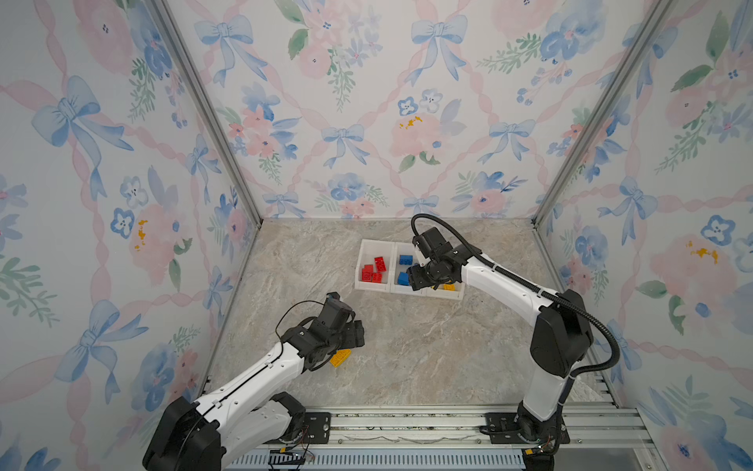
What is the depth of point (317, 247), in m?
1.14
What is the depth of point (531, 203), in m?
1.22
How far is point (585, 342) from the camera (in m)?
0.51
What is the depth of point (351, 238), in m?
1.18
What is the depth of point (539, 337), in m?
0.50
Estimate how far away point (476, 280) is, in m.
0.60
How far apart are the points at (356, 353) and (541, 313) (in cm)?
56.1
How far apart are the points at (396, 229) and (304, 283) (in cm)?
42.8
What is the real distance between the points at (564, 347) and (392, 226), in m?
0.82
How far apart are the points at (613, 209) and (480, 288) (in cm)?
58.5
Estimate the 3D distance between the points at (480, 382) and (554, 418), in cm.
20.2
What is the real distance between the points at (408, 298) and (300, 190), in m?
0.60
